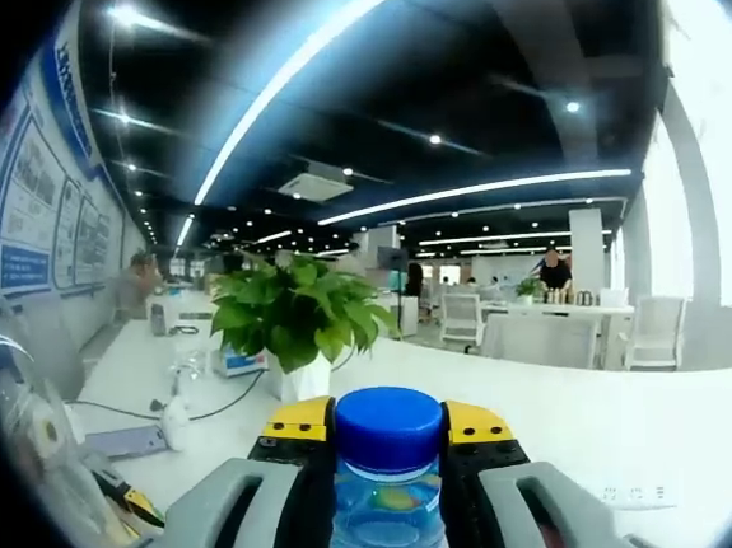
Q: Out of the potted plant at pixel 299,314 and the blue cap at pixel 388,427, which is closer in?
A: The blue cap, I think.
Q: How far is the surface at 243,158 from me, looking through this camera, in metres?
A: The depth is 3.301 metres.
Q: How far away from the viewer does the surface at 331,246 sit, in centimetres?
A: I'd say 508.4 centimetres.
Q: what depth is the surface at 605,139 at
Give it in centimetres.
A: It's 195.7 centimetres away.
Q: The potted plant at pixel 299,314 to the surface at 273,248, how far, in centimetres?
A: About 500.9 centimetres, straight-line.
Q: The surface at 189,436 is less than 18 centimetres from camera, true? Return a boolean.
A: False
